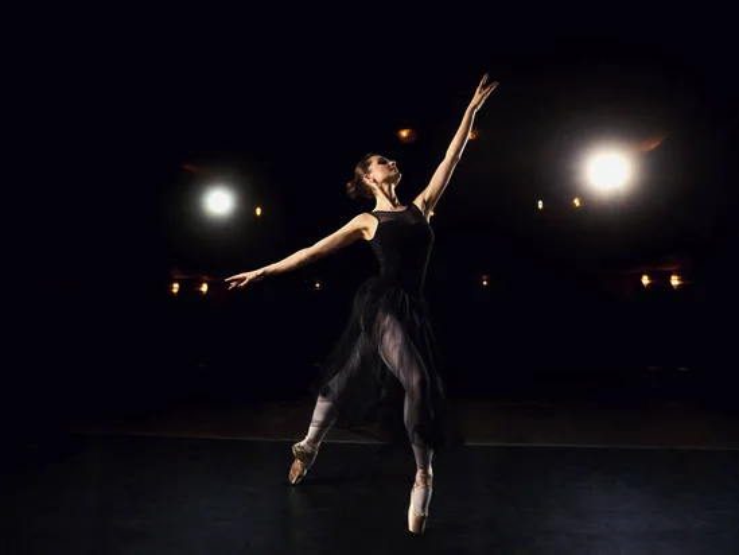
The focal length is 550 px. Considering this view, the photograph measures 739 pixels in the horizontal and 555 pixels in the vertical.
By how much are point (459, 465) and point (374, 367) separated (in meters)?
1.23

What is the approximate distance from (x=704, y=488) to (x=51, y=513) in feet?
11.9

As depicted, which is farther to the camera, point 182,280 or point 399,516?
point 182,280

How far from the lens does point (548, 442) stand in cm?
463

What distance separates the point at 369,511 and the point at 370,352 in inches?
33.2

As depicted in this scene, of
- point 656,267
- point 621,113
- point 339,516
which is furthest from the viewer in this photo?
point 656,267

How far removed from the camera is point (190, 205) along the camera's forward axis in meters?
16.2

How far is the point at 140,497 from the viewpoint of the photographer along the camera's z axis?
312 cm

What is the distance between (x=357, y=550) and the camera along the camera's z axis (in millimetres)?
2317

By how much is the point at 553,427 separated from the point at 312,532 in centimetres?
351

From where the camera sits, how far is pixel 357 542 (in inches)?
94.9

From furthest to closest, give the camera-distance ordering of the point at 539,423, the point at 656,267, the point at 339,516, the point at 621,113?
the point at 656,267 > the point at 621,113 > the point at 539,423 > the point at 339,516

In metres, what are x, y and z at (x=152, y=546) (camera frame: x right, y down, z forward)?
(-0.94, 1.17, 2.40)

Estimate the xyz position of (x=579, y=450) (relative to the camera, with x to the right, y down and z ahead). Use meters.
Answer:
(1.63, 1.34, 4.23)

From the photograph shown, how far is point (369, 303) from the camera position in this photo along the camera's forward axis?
9.70ft

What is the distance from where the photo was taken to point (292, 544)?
238cm

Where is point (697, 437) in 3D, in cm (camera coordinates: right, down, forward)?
(291, 141, 483)

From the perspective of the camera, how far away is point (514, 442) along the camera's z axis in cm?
465

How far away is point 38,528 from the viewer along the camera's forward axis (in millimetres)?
2637

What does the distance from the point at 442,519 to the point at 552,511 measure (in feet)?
1.94

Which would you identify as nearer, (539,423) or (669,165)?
(539,423)

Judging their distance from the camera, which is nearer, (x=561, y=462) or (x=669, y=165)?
(x=561, y=462)

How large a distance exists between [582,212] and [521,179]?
2569 millimetres
